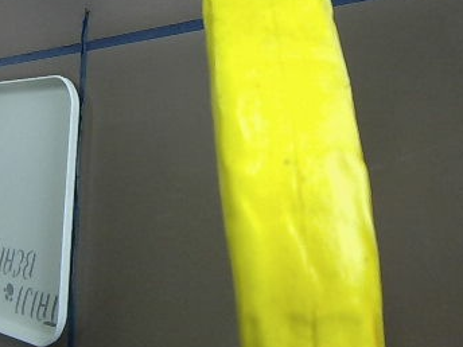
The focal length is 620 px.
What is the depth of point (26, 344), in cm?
63.8
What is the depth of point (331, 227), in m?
0.117
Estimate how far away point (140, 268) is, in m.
0.548
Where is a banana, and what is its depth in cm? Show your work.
Position in the image: (291, 164)
Opposite edges: (219, 156), (358, 139)
Size in the image = sqrt((358 - 219)^2 + (156 - 139)^2) = 140 px
True size: about 2.8 cm
Distance from the camera = focal length * true size / size in the image = 620 * 2.8 / 140 = 12.4 cm
